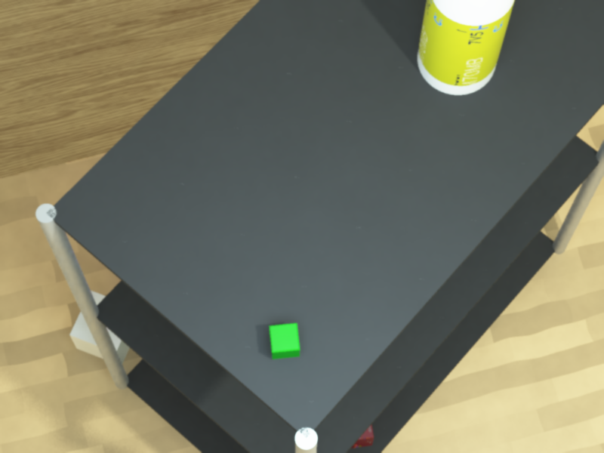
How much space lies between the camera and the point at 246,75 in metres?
1.133

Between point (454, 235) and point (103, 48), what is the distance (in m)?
1.555

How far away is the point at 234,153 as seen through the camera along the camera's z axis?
1110mm

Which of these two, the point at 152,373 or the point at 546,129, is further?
the point at 152,373

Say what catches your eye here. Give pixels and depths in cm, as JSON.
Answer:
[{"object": "block", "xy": [285, 340], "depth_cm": 103.8}]

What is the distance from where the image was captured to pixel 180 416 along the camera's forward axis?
1.551 metres

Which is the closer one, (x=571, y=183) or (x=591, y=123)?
(x=571, y=183)

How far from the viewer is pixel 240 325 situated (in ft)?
3.487

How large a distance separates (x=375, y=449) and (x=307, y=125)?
20.81 inches

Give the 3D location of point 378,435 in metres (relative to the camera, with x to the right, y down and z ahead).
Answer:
(0.081, 0.220, 1.545)

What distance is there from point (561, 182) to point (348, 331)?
0.394m

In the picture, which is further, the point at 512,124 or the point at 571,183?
the point at 571,183

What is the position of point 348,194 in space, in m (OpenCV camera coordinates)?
(0.035, -0.024, 1.099)

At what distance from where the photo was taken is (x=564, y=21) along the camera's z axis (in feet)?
3.772

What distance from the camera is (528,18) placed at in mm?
1151

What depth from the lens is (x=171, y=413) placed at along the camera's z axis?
1.552 meters

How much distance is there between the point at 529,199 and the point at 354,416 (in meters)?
0.264

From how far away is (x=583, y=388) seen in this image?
5.151ft
